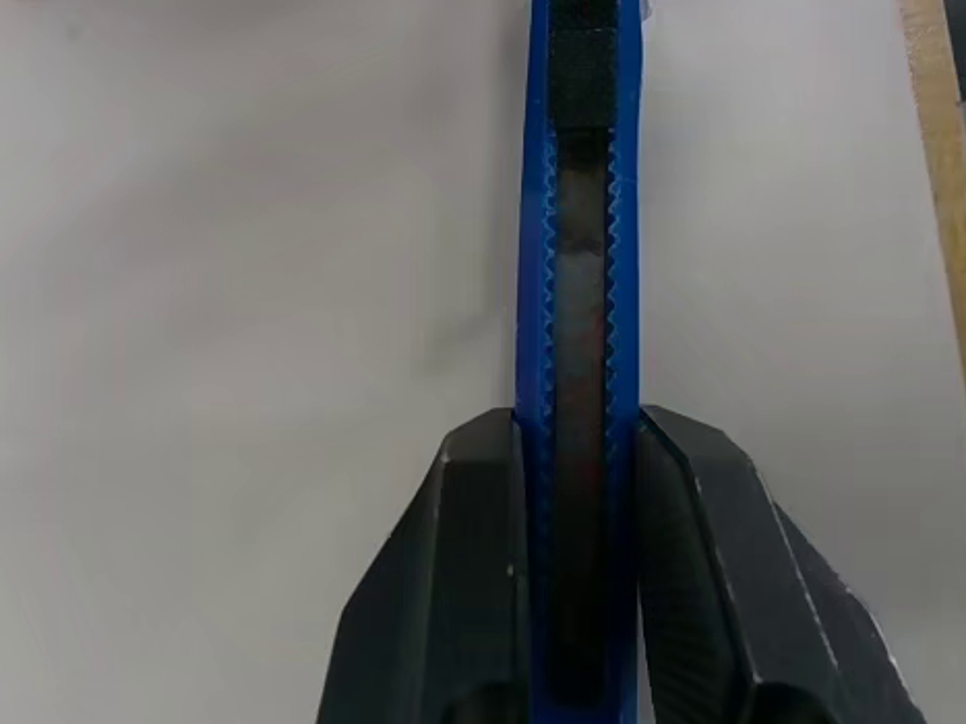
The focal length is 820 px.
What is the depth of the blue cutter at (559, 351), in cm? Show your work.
Real span ≈ 1.5 cm
Edges: (515, 351), (639, 353)
Span in pixels = √((639 - 515)² + (353 - 351)²) = 124 px
Distance from the camera = focal length · real span / span in pixels = 820 · 1.5 / 124 = 9.9 cm
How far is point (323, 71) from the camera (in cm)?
13.1
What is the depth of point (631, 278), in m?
0.10
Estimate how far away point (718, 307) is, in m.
0.11
